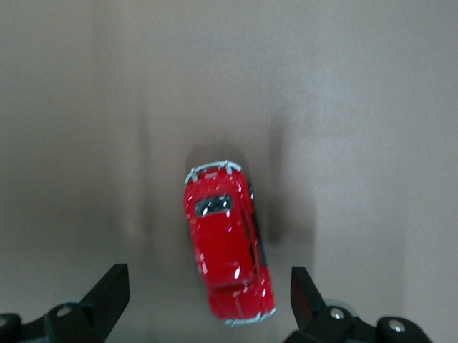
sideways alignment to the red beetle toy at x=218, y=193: 3mm right
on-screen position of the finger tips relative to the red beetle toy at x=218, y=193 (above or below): Below
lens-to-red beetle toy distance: 170mm
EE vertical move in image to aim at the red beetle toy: Up
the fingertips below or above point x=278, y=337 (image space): Above
